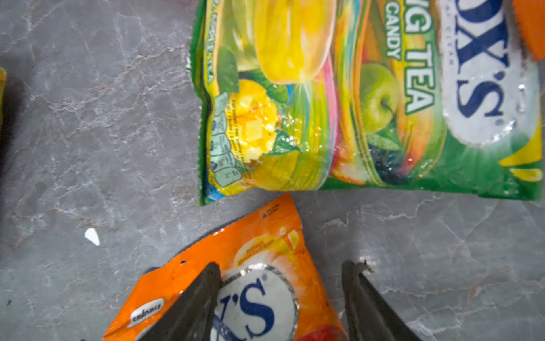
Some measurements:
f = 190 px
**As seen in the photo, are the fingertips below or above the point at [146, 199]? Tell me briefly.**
In the photo, the fingertips are below the point at [146, 199].

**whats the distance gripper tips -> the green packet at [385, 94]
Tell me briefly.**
8.8 centimetres from the fingertips.

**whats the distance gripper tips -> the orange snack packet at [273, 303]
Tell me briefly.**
1.2 centimetres from the fingertips.

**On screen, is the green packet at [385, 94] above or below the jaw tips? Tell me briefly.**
The green packet at [385, 94] appears above the jaw tips in the picture.

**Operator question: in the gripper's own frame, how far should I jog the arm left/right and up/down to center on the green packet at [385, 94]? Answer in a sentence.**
It's 4.0 centimetres right and 7.7 centimetres up.

